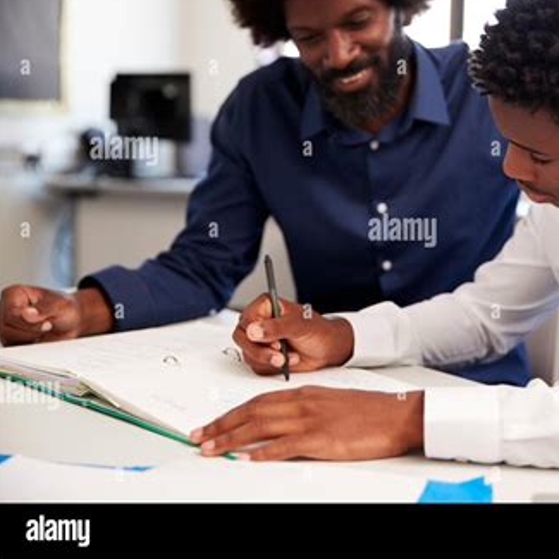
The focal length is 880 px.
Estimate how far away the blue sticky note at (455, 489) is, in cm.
74.5
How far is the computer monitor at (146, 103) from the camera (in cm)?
354.9
